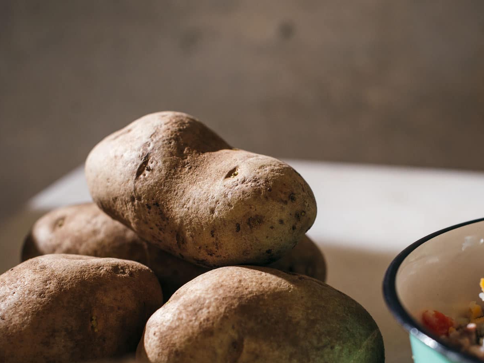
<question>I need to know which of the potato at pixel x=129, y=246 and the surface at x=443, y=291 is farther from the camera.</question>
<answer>The potato at pixel x=129, y=246</answer>
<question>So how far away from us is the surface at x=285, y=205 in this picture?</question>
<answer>Roughly 44.9 cm</answer>
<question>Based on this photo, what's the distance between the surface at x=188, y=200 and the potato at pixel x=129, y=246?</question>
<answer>Roughly 5.9 cm</answer>
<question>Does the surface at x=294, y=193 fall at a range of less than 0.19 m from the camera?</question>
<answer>Nope</answer>
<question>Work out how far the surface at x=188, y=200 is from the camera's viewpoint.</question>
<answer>Roughly 46.0 cm</answer>
